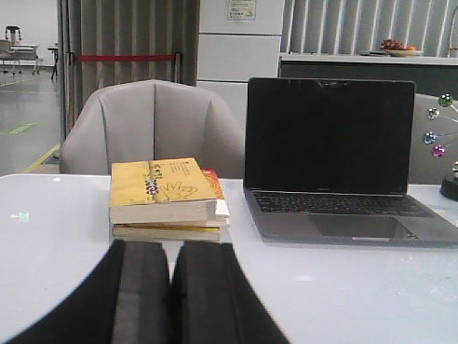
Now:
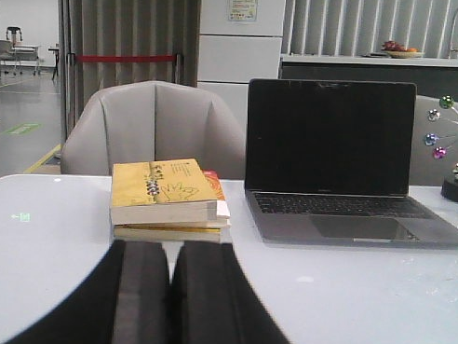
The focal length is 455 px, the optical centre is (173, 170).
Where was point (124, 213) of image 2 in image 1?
[123, 213]
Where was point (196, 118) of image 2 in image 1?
[195, 117]
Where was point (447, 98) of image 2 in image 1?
[446, 96]
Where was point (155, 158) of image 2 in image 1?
[155, 157]
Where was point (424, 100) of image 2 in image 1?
[424, 98]
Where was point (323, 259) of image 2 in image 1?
[322, 258]
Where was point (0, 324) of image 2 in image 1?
out of view
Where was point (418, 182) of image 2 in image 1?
[417, 180]
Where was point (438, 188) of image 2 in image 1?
[438, 187]
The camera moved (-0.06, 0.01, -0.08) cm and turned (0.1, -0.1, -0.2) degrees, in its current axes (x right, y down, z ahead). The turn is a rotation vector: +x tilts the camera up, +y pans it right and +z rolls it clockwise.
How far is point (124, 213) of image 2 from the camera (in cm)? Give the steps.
Match in image 1: (123, 213)
Lens distortion: small
Corrected for the turn = (123, 213) rotated by (-0.1, 0.1, 0.2) degrees = (124, 214)
Shift in y = 214 - 213 = 1 px, too small to triangulate
Estimated depth ≈ 62.1 cm
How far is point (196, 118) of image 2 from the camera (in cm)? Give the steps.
Match in image 1: (195, 117)
Lens distortion: small
Corrected for the turn = (195, 117) rotated by (-0.1, 0.1, 0.2) degrees = (196, 118)
Shift in x = 196 - 196 = 0 px, too small to triangulate
Estimated depth ≈ 128.2 cm
